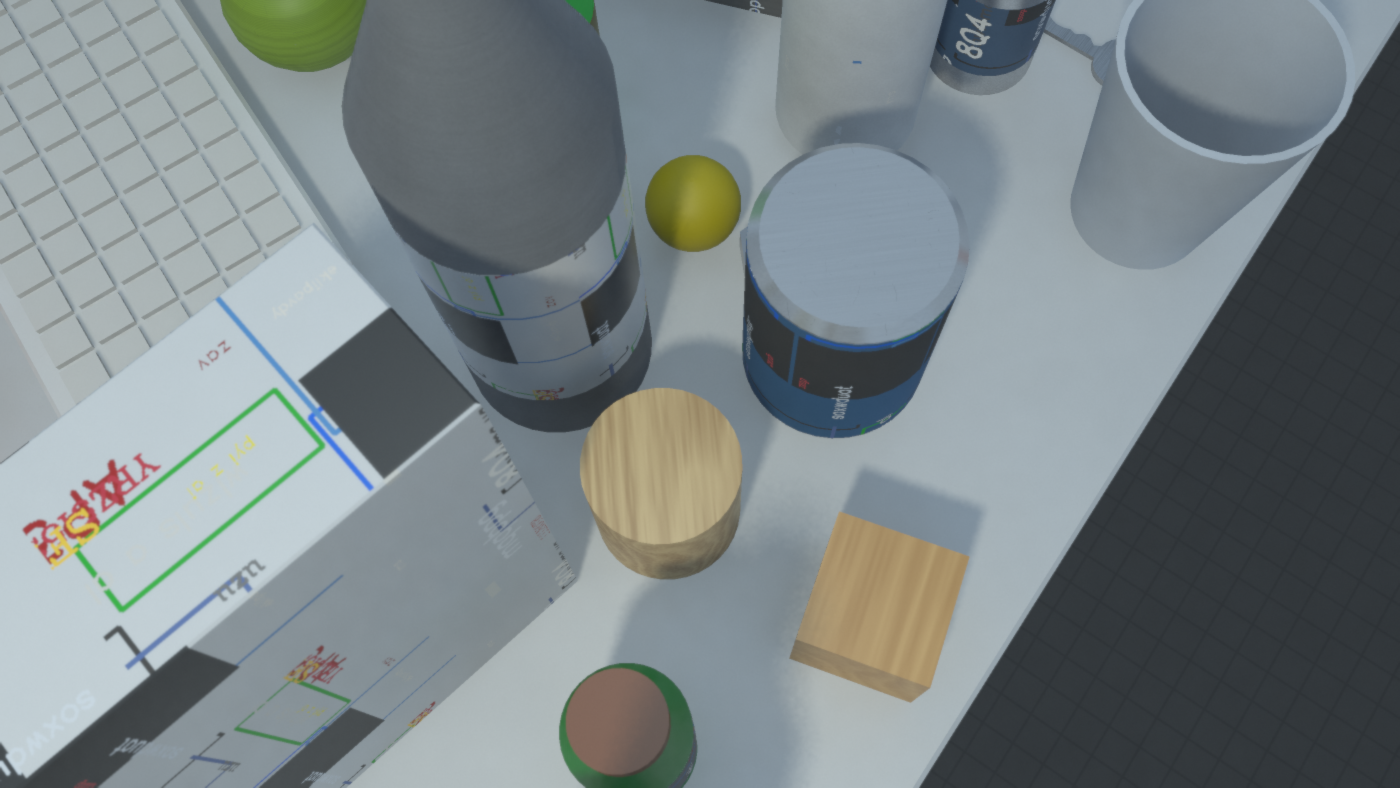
1. Of the bottle near (628, 730) and the cup near (1212, 102), which has the smaller depth?
(a) the cup
(b) the bottle
(b)
2. What distance separates the can near (848, 286) from the camera?
(a) 41 centimetres
(b) 144 centimetres
(c) 270 centimetres
(d) 77 centimetres
(a)
3. what is distance of the block near (880, 608) to the camera
(a) 180 centimetres
(b) 44 centimetres
(c) 89 centimetres
(b)
4. What distance is the spot at (1371, 353) from the camera at?
(a) 36 centimetres
(b) 73 centimetres
(c) 150 centimetres
(d) 17 centimetres
(c)
5. distance the can near (848, 286) and the bottle near (628, 730)
(a) 9 centimetres
(b) 6 centimetres
(c) 16 centimetres
(c)
6. How far away does the spot at (949, 759) sit from the point where this was shot?
(a) 473 centimetres
(b) 73 centimetres
(c) 253 centimetres
(d) 136 centimetres
(d)
7. Is the distance from the camera to the spot at (682, 438) smaller than the distance from the camera to the spot at (164, 351)?
(a) No
(b) Yes
(a)
8. camera to the spot at (392, 773) distance pls
(a) 196 centimetres
(b) 96 centimetres
(c) 23 centimetres
(d) 47 centimetres
(d)
